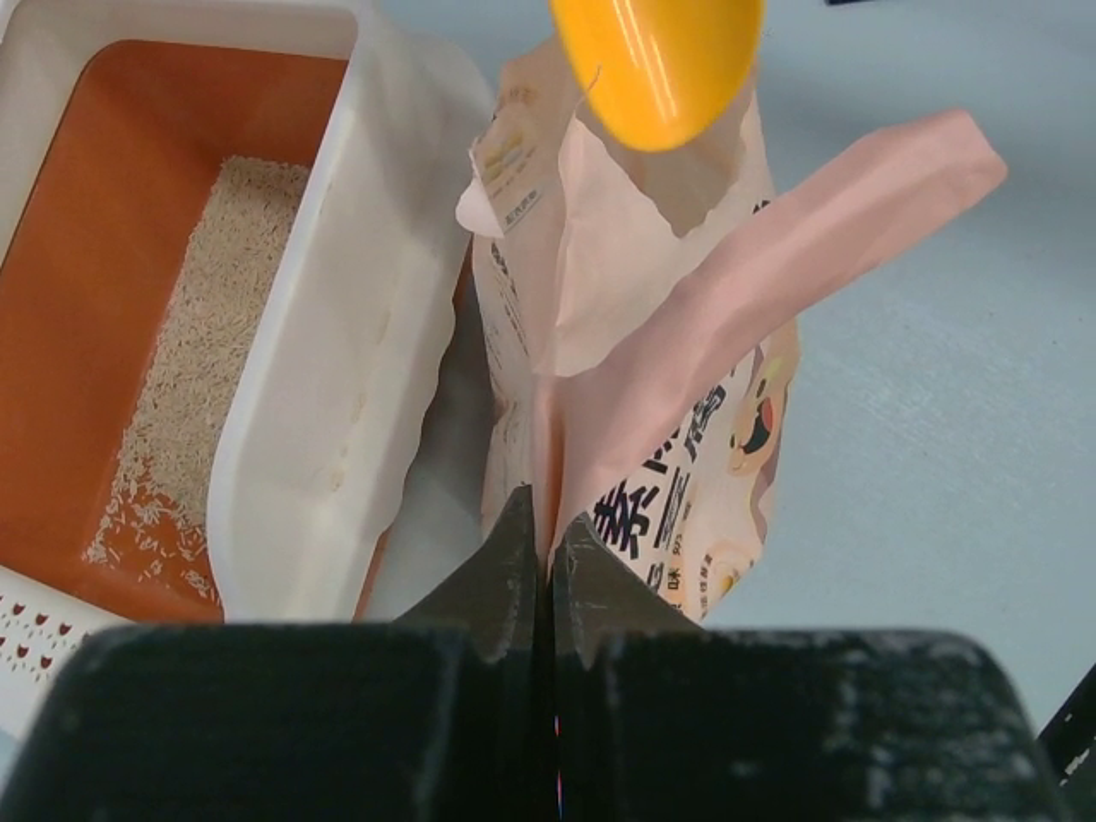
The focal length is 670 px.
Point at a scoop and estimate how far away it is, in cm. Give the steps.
Position in the image: (663, 64)
Opposite edges: (577, 76), (747, 76)
Size in pixels = 747 - 577 = 170 px
Physical size ~ 4.6 cm
Depth = focal length * physical size / size in pixels = 670 * 4.6 / 170 = 18.1 cm
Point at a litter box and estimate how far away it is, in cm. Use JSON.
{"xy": [127, 95], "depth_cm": 41.3}
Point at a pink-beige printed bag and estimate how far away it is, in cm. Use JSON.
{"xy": [644, 281], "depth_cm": 16.2}
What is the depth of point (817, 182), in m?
0.10
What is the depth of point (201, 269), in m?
0.47
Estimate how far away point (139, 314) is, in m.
0.46
